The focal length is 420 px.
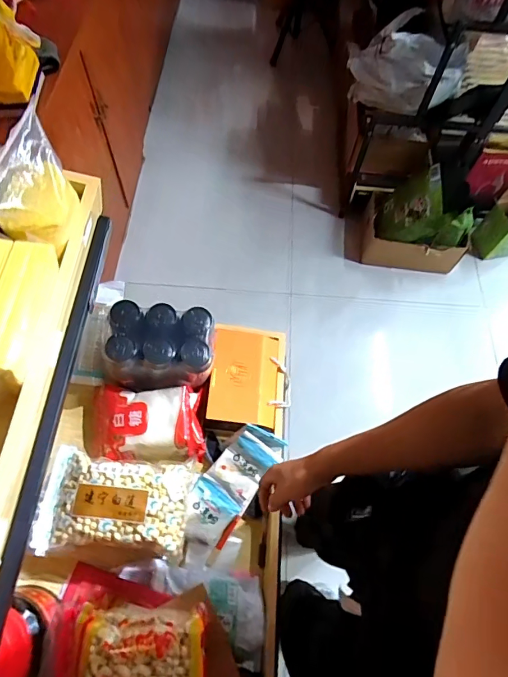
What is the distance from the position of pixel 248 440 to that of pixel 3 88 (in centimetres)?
90.4

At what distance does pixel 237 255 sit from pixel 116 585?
47.70 inches

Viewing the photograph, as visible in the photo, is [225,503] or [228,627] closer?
[228,627]

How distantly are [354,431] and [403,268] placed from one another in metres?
0.66

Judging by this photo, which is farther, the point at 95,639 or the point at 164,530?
the point at 164,530

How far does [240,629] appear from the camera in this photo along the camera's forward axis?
0.69 metres

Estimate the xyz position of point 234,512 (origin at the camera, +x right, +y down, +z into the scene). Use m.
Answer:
(-0.035, 0.313, 0.772)

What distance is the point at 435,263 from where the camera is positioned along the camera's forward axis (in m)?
1.59

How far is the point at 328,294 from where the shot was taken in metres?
1.58

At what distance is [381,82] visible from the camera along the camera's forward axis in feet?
4.03

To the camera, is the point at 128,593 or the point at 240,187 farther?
the point at 240,187

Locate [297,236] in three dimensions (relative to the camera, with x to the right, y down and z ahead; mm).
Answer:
(168, -395, 1642)

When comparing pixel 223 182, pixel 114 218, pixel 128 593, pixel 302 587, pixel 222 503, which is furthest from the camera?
pixel 223 182

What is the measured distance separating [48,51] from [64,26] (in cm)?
25.9

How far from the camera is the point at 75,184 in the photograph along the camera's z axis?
0.53 m

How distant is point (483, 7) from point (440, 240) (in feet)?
2.08

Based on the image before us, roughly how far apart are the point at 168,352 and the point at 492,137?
48.00 inches

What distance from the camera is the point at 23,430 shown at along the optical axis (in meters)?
0.42

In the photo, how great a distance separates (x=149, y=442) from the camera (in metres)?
0.74

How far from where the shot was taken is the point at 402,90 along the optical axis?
1.24 m

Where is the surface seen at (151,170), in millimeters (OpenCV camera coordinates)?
(-423, -689, 1711)

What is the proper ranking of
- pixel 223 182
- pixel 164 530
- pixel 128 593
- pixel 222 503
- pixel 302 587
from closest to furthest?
pixel 164 530 < pixel 128 593 < pixel 222 503 < pixel 302 587 < pixel 223 182

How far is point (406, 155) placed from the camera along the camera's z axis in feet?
4.79
